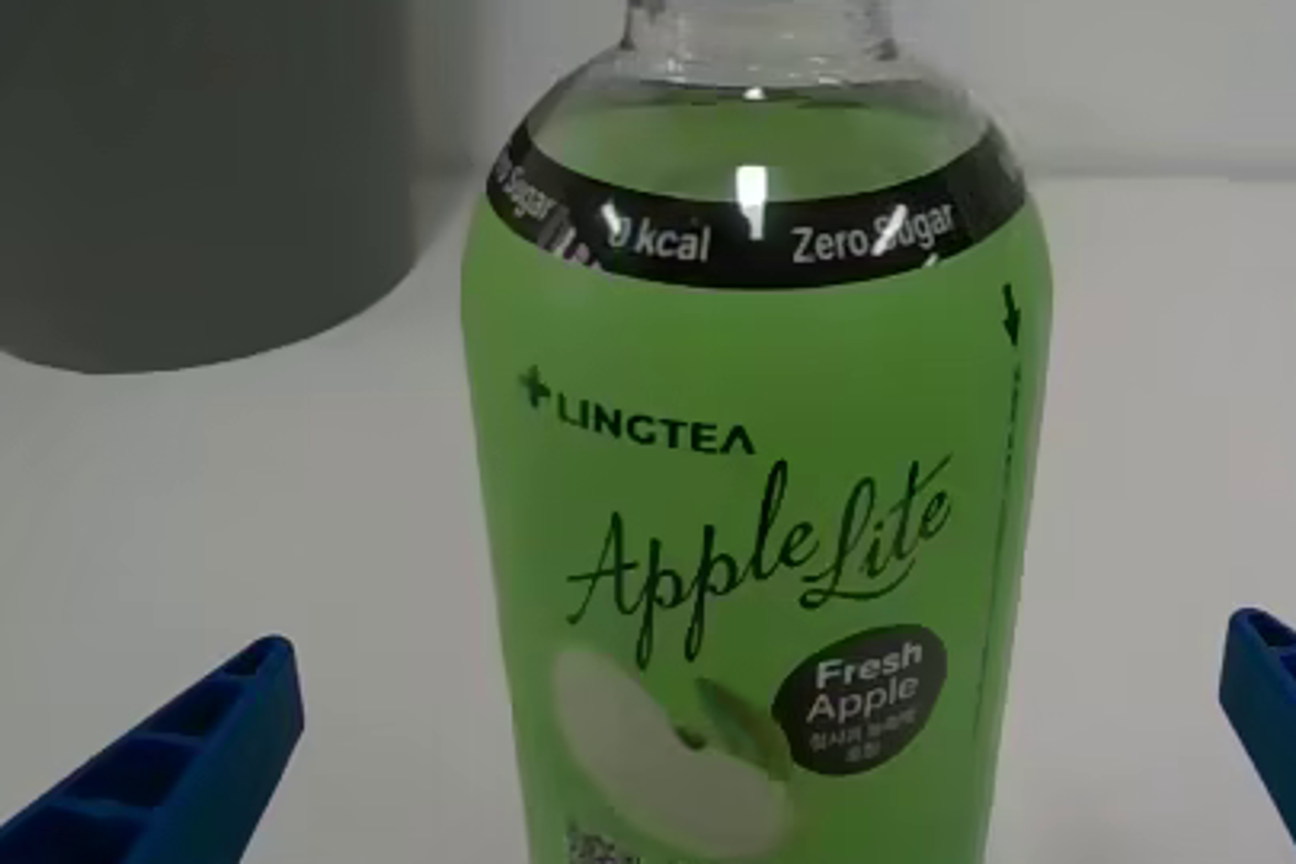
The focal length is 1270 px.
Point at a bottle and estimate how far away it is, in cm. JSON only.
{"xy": [760, 363], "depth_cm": 10.5}
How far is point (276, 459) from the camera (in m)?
0.361
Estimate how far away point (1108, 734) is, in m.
0.270
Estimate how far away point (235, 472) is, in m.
0.354
